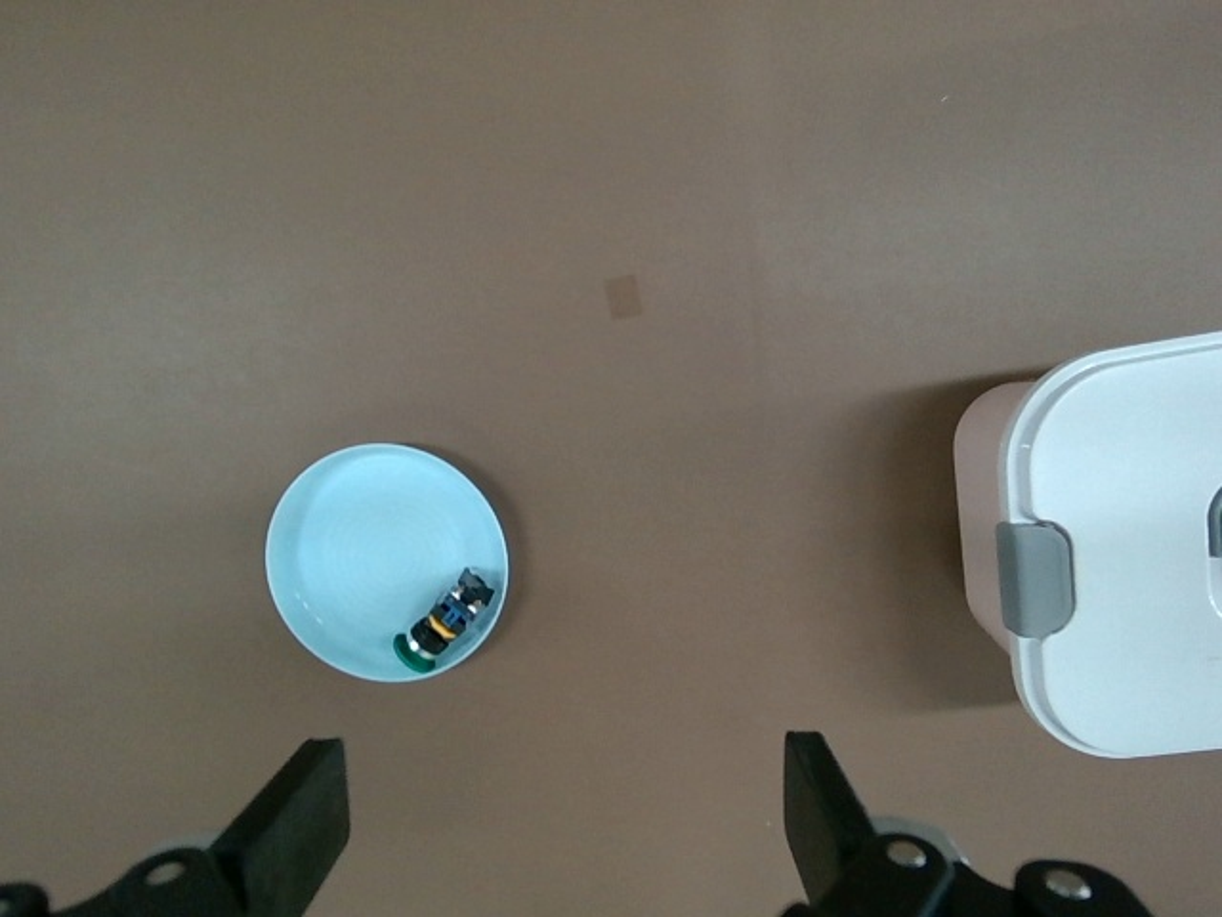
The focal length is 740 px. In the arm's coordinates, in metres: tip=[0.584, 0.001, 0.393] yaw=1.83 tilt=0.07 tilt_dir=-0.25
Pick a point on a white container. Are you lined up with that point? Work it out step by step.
White container: at (1089, 467)
Where the gripper would land: (622, 469)
Error right in the image ~ 0.258 m
Error up in the image ~ 0.021 m
Image right, in the arm's axes = (cos(yaw), sin(yaw)) = (cos(1.83), sin(1.83)) = (-0.256, 0.967)
Image up, in the arm's axes = (-sin(yaw), cos(yaw)) = (-0.967, -0.256)
Move = error right * image right + error up * image up = 0.258 * (-0.256, 0.967) + 0.021 * (-0.967, -0.256) = (-0.086, 0.244) m
Target = tip + move = (0.584, 0.001) + (-0.086, 0.244) = (0.498, 0.245) m
Length of the move = sqrt((-0.086)**2 + 0.244**2) = 0.259 m
Lined up (within 0.02 m)? 0.259 >= 0.02, so no
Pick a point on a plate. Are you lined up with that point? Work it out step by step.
Plate: at (375, 530)
Where the gripper would land: (622, 469)
Error right in the image ~ -0.191 m
Error up in the image ~ -0.044 m
Image right, in the arm's axes = (cos(yaw), sin(yaw)) = (cos(1.83), sin(1.83)) = (-0.256, 0.967)
Image up, in the arm's axes = (-sin(yaw), cos(yaw)) = (-0.967, -0.256)
Move = error right * image right + error up * image up = -0.191 * (-0.256, 0.967) + (-0.044) * (-0.967, -0.256) = (0.091, -0.173) m
Target = tip + move = (0.584, 0.001) + (0.091, -0.173) = (0.675, -0.172) m
Length of the move = sqrt(0.091**2 + (-0.173)**2) = 0.195 m
Lined up (within 0.02 m)? 0.195 >= 0.02, so no
